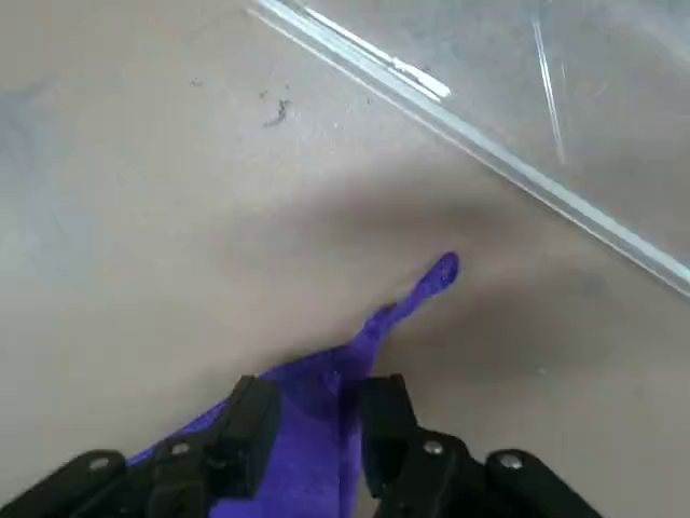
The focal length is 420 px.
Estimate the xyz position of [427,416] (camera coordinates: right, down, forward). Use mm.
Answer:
(36, 68, 187)

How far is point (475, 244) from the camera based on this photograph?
6.63 inches

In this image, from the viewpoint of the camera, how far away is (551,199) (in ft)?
0.530

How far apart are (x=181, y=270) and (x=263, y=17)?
0.360ft

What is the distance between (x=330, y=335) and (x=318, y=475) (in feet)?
0.202

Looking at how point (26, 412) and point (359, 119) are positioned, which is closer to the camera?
point (359, 119)

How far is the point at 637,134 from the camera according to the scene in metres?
0.153

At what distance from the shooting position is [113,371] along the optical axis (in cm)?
20.2

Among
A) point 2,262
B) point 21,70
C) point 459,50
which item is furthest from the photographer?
point 2,262

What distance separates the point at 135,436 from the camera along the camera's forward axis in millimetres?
208

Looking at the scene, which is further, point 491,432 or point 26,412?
point 26,412

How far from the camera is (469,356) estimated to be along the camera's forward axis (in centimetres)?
17.9

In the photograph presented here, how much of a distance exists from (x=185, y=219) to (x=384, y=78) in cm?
10.1

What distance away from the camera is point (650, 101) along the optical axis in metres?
0.150

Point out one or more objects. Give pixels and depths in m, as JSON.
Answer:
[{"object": "purple fabric", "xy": [373, 325], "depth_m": 0.177}]

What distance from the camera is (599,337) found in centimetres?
17.0

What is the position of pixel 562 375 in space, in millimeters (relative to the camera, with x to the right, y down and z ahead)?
(91, 47, 176)

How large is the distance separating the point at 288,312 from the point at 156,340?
2.60 inches
